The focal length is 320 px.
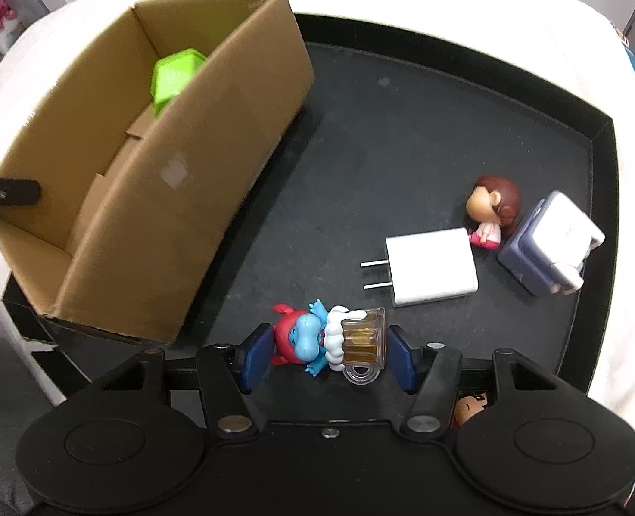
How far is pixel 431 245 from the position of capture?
167mm

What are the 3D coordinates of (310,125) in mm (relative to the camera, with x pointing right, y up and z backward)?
(-6, 98, -223)

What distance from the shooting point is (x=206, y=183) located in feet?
0.47

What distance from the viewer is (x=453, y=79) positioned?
0.719 ft

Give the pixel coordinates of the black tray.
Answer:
[449, 112]

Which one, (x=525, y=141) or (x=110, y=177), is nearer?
(x=525, y=141)

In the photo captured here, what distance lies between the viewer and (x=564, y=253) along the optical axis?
13.2 cm

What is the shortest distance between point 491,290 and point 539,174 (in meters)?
0.10

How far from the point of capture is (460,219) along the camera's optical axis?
18.8 cm

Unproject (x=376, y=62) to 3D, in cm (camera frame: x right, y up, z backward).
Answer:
(4.8, 16.6, -23.4)

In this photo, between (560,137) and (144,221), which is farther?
(560,137)

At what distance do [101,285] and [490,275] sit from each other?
0.669ft

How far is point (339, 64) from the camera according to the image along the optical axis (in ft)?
0.78

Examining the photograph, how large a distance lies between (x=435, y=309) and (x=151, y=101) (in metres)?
0.28

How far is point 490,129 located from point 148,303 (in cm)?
24.9

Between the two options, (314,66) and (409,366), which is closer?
(409,366)

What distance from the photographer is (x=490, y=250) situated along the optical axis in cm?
18.1

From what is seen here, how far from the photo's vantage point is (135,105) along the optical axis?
22.1 cm
